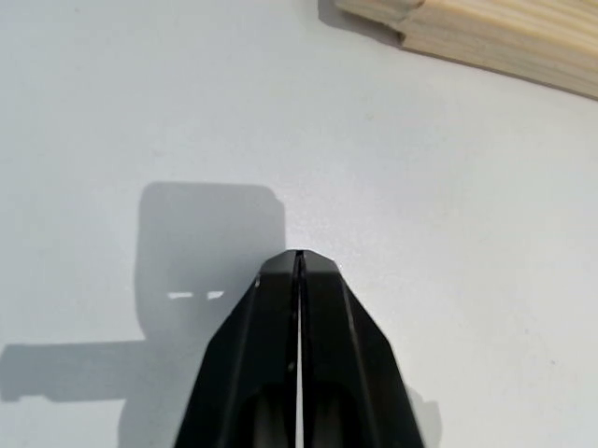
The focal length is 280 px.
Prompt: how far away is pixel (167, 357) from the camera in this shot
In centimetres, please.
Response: About 9 cm.

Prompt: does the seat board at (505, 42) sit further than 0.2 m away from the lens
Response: No.

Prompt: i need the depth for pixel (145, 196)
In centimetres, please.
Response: About 10 cm.

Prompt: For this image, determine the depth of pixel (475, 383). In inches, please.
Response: About 4 in.

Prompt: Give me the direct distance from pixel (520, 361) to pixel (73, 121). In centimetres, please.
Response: About 19 cm.

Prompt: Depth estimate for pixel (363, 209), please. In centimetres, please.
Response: About 11 cm.

